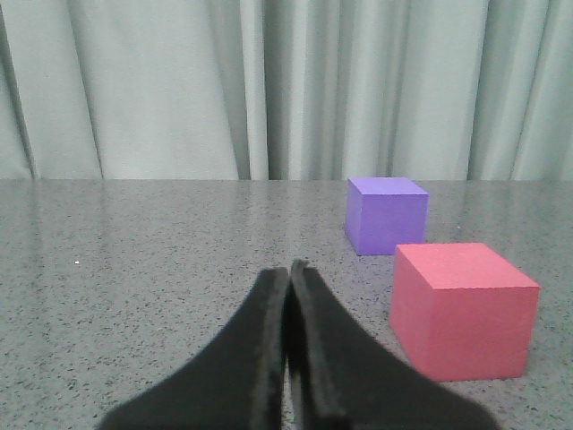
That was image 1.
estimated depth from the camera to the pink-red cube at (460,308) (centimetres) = 23.6
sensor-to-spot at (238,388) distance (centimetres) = 6.4
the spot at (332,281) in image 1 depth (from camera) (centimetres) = 36.1
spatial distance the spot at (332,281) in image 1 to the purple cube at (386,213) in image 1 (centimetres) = 8.4
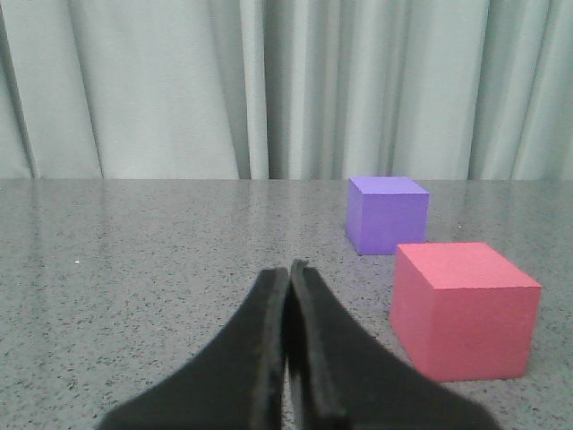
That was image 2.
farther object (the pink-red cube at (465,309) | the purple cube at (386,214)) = purple cube
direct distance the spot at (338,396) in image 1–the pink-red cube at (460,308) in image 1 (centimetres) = 19.6
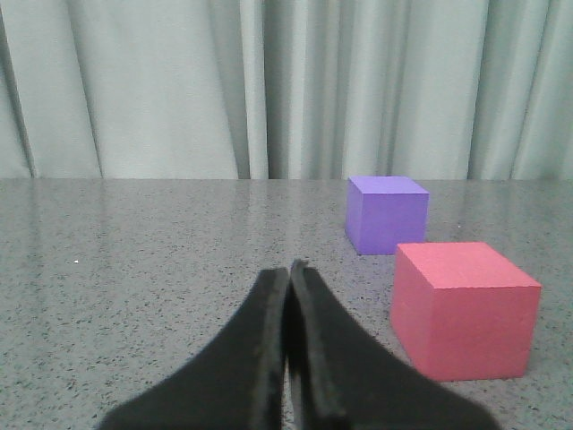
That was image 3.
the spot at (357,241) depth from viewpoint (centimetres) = 41.1
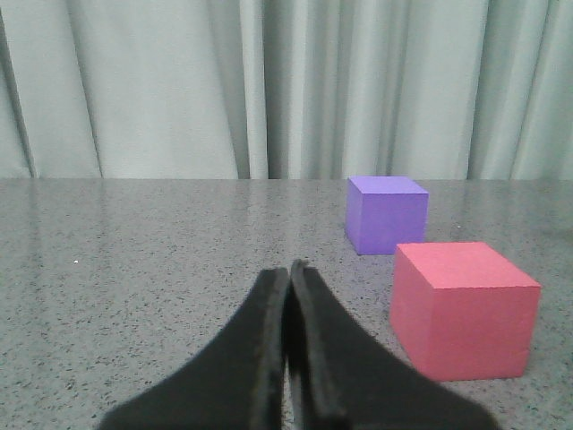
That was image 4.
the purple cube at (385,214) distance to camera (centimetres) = 39.8
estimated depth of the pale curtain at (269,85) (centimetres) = 64.7
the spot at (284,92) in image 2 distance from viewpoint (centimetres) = 65.1
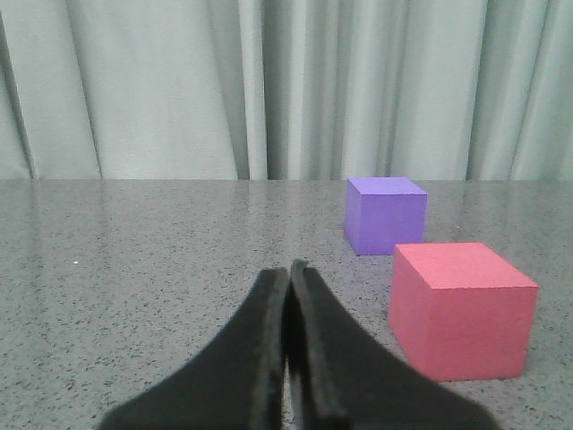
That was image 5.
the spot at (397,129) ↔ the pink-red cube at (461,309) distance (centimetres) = 49.2
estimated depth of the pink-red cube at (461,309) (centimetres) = 23.7
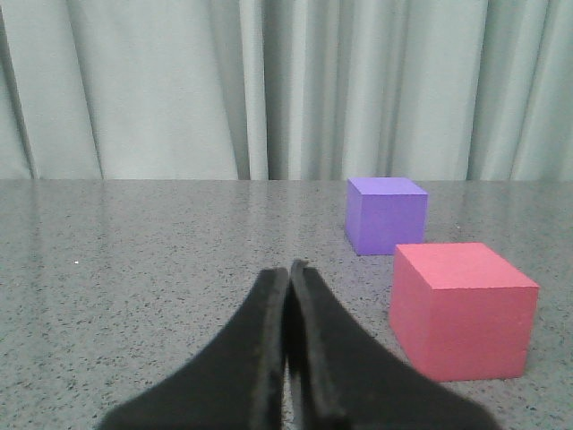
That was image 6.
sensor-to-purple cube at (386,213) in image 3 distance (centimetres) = 39.7
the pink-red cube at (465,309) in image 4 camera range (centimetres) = 23.6
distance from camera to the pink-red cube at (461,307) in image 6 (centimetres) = 23.6
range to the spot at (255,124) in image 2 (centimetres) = 63.5
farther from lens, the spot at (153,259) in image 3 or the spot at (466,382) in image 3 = spot at (153,259) in image 3
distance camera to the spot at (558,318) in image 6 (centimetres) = 31.5
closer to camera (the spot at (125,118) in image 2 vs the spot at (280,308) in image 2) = spot at (280,308) in image 2
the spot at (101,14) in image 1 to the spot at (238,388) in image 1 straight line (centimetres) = 63.4
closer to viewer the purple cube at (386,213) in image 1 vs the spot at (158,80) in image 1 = purple cube at (386,213) in image 1
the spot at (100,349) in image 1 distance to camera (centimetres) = 27.1
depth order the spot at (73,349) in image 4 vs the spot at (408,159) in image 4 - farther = spot at (408,159) in image 4
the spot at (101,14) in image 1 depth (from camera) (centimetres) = 58.7
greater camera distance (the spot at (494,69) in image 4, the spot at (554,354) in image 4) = spot at (494,69) in image 4
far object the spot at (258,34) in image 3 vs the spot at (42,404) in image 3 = spot at (258,34) in image 3
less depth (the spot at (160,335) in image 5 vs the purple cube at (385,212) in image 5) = spot at (160,335) in image 5
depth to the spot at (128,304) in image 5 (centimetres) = 32.0
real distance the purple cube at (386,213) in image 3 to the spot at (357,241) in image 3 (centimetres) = 3.8
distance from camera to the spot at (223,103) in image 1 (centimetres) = 63.4
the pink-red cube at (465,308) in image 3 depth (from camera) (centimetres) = 23.5
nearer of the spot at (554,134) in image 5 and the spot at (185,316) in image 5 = spot at (185,316) in image 5
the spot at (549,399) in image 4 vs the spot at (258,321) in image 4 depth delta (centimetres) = 14.9
